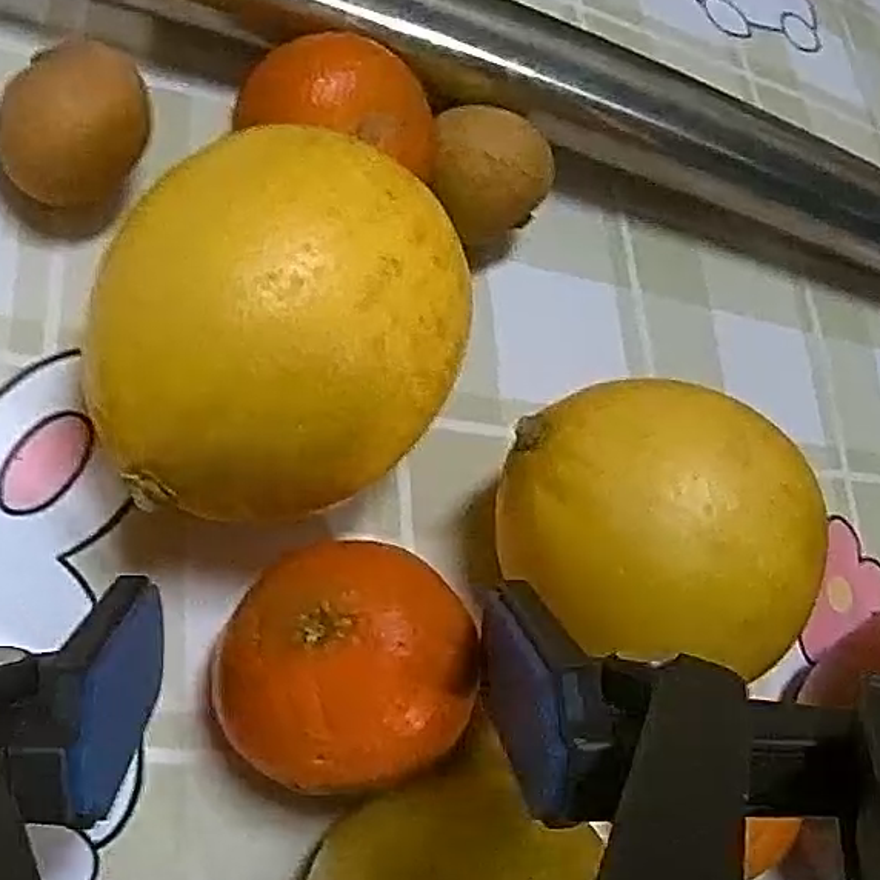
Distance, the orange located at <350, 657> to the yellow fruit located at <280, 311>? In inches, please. 1.9 in
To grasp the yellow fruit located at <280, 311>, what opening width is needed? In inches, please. 2.2 in
